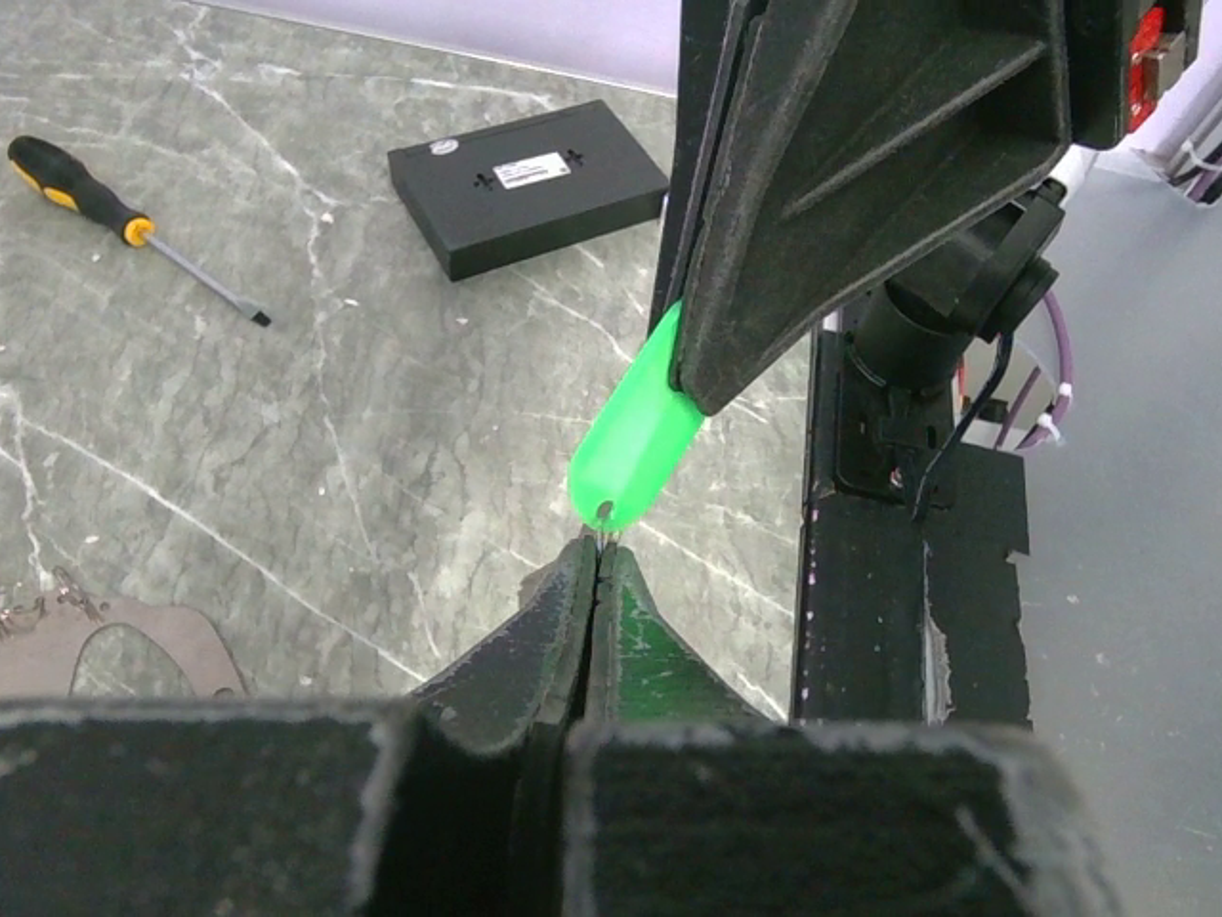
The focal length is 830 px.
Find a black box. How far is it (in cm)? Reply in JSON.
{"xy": [527, 182], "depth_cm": 52.9}
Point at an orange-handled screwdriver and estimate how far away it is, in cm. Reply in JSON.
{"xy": [117, 214], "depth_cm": 48.5}
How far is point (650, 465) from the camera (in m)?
0.148
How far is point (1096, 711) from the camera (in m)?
0.408
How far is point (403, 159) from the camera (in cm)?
52.7
